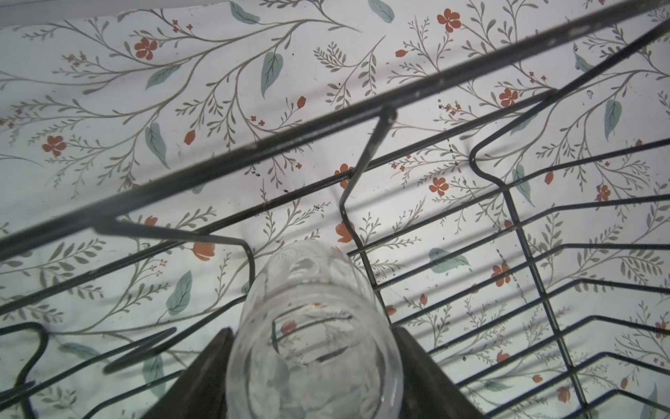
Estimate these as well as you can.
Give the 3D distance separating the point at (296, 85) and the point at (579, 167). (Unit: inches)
Roughly 9.4 in.
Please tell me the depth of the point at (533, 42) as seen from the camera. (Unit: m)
Roughly 0.064 m.
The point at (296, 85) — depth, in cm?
Roughly 18.2 cm.
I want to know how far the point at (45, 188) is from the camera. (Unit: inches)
Roughly 6.7 in.
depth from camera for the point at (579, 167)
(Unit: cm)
Roughly 19.1 cm.
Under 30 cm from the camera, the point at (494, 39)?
Yes.
